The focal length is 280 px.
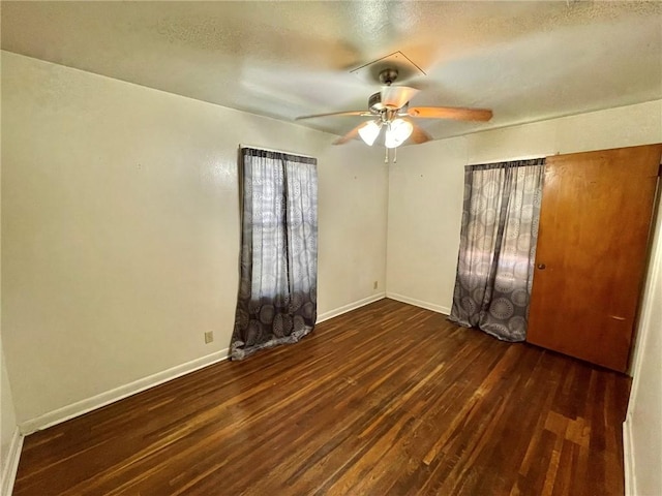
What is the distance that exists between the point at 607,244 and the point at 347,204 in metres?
2.65

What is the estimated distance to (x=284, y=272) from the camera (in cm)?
306

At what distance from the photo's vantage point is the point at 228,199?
2.65 metres

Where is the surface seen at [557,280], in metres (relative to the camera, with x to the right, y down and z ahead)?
(2.27, 0.33, 2.83)

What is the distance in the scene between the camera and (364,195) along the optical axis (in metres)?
4.01

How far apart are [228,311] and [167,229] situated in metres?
0.96

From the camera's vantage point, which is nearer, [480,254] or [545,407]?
[545,407]

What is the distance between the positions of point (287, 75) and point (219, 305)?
206 centimetres

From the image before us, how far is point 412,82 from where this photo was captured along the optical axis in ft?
6.82

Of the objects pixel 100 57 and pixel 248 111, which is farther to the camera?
pixel 248 111

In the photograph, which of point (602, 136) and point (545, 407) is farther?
point (602, 136)

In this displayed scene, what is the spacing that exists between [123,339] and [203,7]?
228cm

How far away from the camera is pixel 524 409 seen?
212 cm

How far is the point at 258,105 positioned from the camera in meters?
2.54

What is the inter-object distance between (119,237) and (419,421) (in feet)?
8.45

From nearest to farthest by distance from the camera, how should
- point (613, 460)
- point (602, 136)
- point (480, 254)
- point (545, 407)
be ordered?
point (613, 460), point (545, 407), point (602, 136), point (480, 254)

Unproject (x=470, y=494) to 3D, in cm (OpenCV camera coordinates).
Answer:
(73, 130, 149)

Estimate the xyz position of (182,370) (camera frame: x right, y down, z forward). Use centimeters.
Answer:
(-133, 110, 253)

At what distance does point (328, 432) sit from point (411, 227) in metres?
2.99

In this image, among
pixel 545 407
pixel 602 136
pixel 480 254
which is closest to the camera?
pixel 545 407

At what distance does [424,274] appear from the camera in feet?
13.5

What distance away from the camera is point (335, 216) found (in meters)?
3.67

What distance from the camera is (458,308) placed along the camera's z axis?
3.62 metres
